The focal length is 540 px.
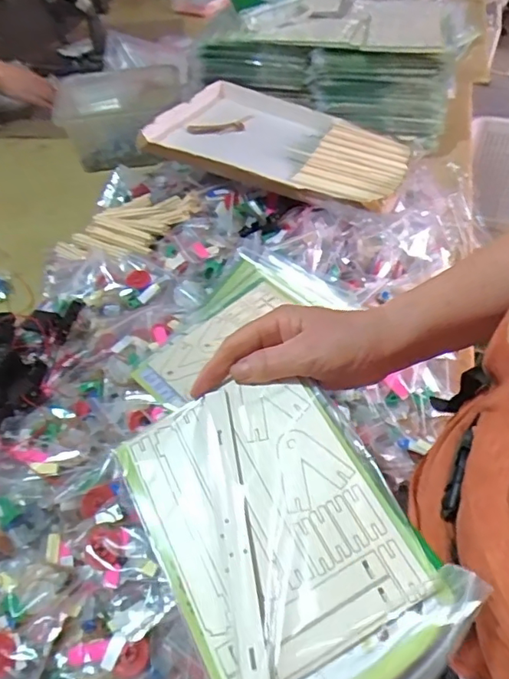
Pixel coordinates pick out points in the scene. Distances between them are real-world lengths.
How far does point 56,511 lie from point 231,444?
26.8 cm

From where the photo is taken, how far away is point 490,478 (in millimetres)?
290

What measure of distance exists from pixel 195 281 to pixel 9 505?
13.98 inches

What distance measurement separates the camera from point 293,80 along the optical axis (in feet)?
3.43

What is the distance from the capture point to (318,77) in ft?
3.35

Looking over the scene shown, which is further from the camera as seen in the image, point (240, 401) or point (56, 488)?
point (56, 488)

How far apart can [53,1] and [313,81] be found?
1007mm

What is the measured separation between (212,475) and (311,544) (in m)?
0.08

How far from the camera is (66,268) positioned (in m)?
0.83

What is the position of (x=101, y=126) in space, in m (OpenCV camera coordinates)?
(-0.314, -0.438, 1.102)

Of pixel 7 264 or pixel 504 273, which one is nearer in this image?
pixel 504 273

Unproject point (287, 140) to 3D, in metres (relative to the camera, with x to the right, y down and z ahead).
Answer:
(0.065, -0.386, 1.042)

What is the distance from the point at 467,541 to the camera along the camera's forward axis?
299 mm

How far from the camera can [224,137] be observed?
38.51 inches

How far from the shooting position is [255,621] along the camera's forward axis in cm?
30.1

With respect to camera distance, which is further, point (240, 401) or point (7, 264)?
point (7, 264)

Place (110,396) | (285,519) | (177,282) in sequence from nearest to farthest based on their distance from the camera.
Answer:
(285,519)
(110,396)
(177,282)

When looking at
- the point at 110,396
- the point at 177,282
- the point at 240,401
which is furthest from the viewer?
the point at 177,282

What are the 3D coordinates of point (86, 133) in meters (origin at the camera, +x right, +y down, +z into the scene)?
(-0.349, -0.427, 1.115)

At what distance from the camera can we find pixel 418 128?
39.55 inches

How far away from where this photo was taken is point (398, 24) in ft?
3.50

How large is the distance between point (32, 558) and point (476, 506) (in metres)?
0.40

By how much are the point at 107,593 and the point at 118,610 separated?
17mm
